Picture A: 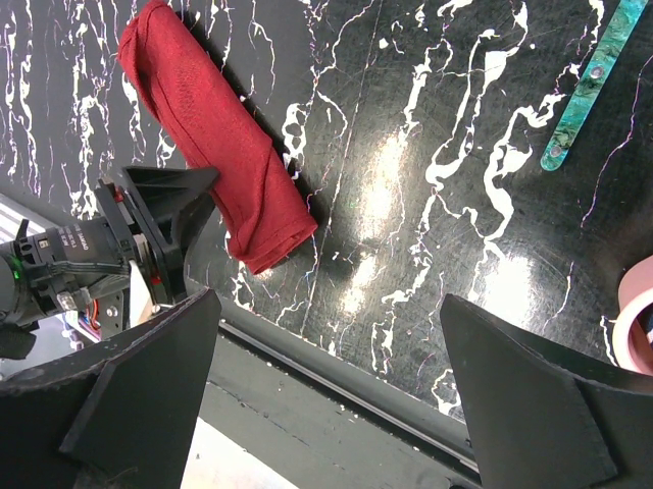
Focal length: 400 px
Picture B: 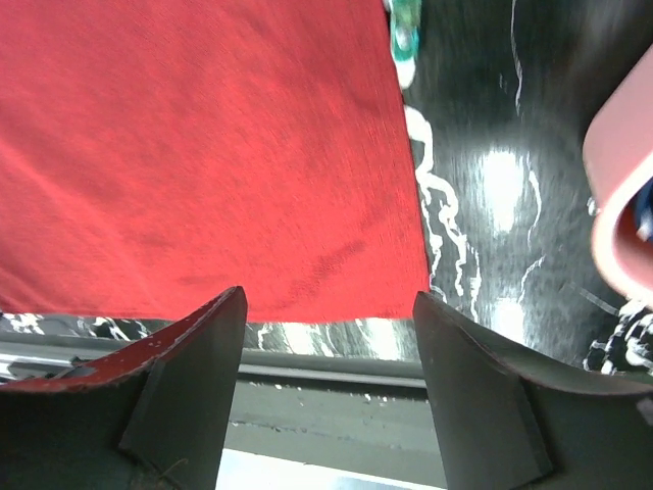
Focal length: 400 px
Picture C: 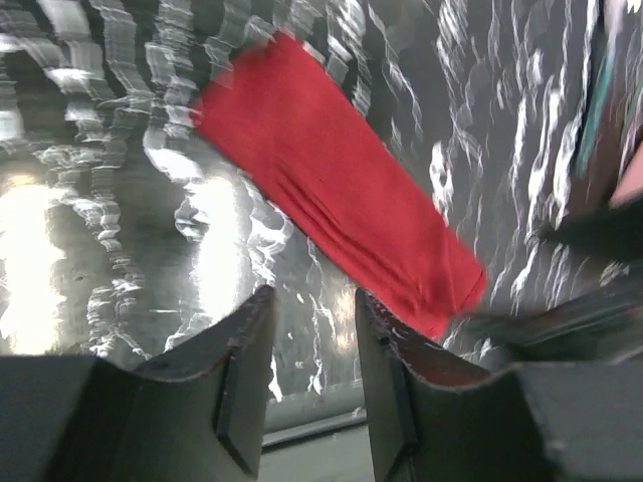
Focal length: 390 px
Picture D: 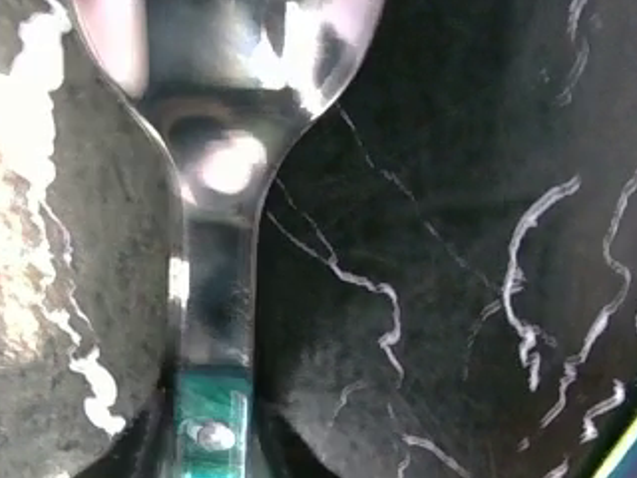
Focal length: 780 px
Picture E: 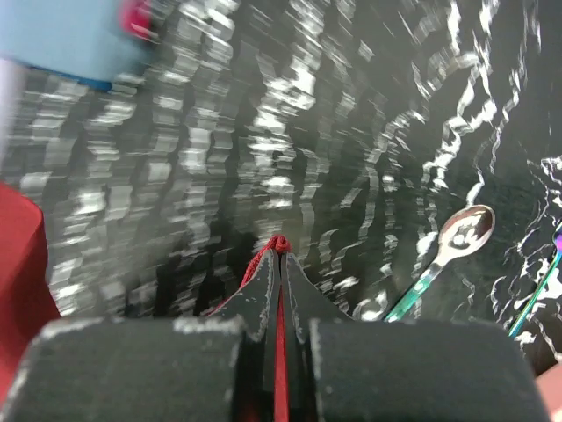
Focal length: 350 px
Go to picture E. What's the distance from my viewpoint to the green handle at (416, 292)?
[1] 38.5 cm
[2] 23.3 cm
[1]

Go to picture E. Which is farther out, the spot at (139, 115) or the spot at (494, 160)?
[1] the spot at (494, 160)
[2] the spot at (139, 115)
[2]

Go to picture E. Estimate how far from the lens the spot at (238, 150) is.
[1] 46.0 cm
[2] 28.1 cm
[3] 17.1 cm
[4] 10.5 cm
[1]

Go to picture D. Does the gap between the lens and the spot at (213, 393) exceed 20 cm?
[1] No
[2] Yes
[1]

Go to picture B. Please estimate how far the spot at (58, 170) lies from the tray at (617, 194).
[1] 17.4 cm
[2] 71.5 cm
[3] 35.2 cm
[3]

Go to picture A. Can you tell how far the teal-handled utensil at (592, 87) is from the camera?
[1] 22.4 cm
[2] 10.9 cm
[1]

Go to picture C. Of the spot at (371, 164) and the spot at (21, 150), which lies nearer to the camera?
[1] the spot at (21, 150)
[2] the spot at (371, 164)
[1]

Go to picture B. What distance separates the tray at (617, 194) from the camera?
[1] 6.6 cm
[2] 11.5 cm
[2]

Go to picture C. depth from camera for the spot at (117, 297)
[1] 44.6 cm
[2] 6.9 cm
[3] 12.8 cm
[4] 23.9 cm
[4]

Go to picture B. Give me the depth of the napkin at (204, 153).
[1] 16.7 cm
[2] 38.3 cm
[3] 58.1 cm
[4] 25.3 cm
[4]

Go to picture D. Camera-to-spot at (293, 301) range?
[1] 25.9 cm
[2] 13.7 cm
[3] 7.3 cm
[2]

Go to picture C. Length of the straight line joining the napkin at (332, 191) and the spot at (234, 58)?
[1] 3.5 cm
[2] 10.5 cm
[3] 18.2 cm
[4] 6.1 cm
[2]

